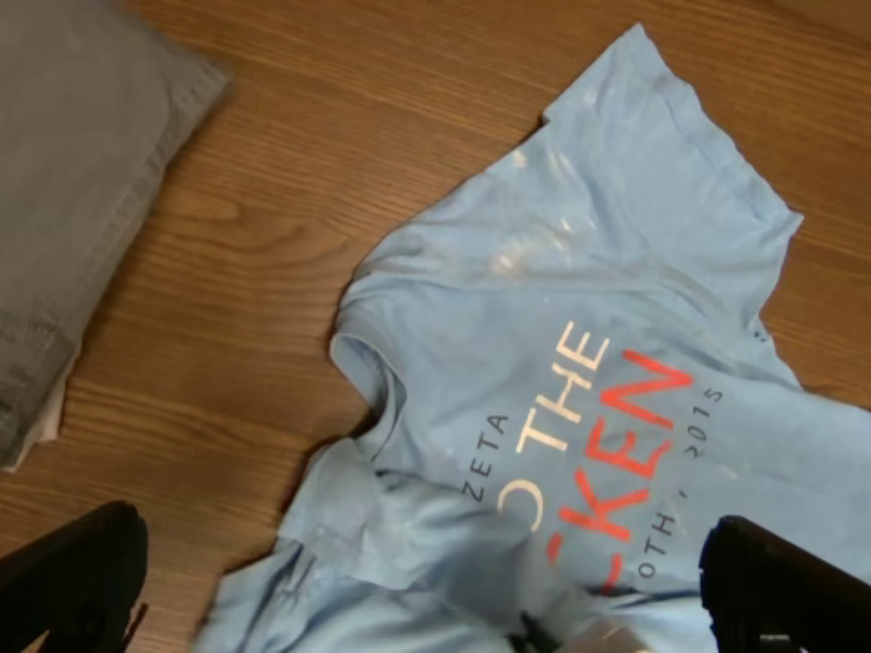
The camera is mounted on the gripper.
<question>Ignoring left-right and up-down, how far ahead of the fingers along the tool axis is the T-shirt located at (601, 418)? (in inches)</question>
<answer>about 10.0 in</answer>
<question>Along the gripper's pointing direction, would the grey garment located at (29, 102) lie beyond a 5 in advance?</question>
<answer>yep</answer>
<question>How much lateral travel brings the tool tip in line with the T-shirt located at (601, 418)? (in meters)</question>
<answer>0.114 m to the right</answer>
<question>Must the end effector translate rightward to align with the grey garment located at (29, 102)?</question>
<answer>nope</answer>
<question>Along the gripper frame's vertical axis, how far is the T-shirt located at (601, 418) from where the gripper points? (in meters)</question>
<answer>0.153 m down</answer>
